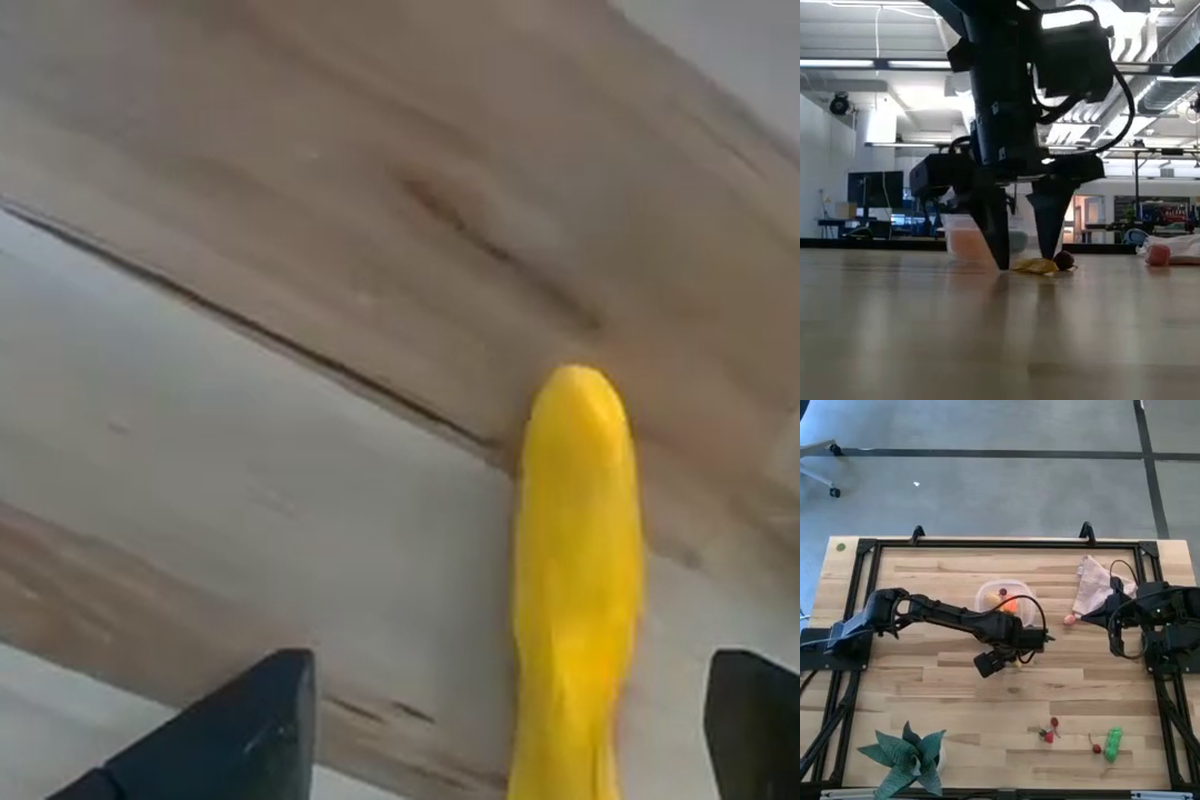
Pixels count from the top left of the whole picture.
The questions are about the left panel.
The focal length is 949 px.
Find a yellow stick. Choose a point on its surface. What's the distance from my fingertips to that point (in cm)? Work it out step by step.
Where the fingertips would meet: at (532, 699), depth ≈ 11.0 cm
Yellow stick: at (576, 626), depth ≈ 10.5 cm
Ahead = object depth - fingertip depth = 10.5 - 11.0 = -0.5 cm
Right of the fingertips ≈ 0.4 cm
Down from the fingertips ≈ -0.9 cm
Distance = sqrt(ahead^2 + right^2 + down^2) = sqrt((-0.5)^2 + 0.4^2 + (-0.9)^2) = 1.1 cm
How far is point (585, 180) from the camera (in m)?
0.10
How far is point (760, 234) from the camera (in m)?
0.10
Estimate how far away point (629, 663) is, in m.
0.12
